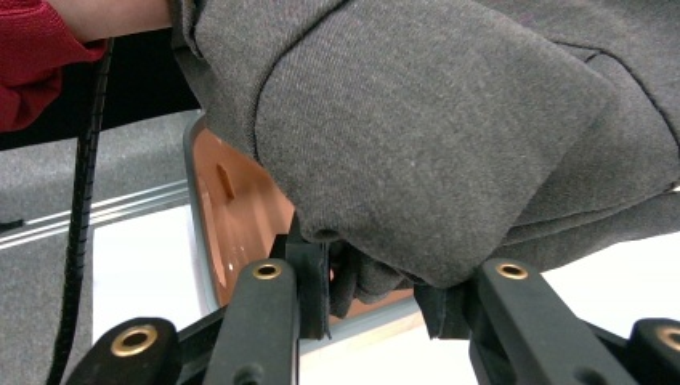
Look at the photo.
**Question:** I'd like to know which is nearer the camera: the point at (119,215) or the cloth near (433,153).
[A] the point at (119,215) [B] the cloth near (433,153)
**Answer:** B

